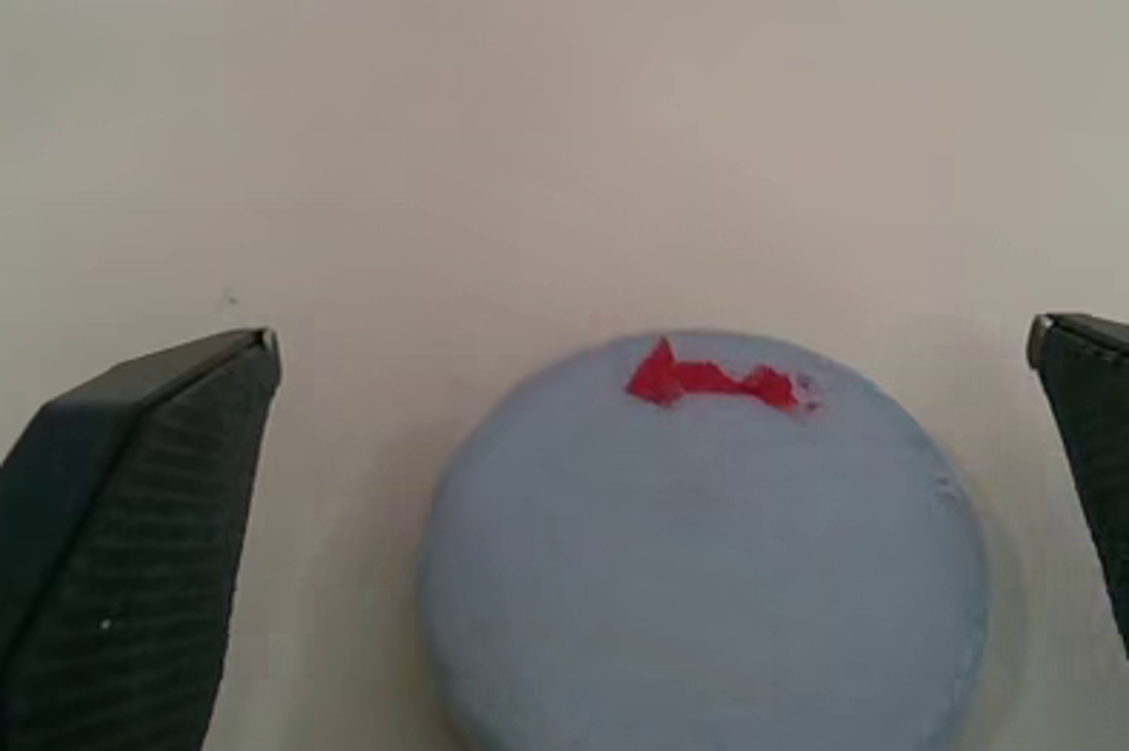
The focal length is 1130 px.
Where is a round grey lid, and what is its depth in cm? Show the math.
Location: (713, 598)
Edges: (421, 602), (990, 602)
Span in the image = 990 − 421 = 569 px
Physical span ≈ 4.5 cm
Distance from the camera = focal length × physical span ÷ span in the image = 1130 × 4.5 ÷ 569 = 8.9 cm
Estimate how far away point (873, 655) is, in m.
0.084
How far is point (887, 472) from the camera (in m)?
0.094
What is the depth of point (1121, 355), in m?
0.087
